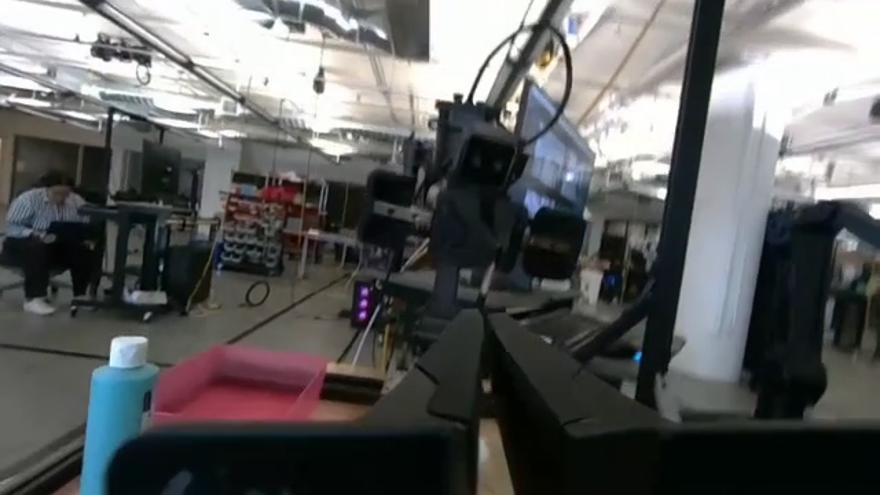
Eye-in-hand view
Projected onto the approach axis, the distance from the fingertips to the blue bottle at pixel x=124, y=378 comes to 22.2 centimeters.
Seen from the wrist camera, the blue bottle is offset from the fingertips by 28.7 centimeters to the left.
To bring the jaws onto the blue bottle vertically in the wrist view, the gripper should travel 17.7 centimeters down.
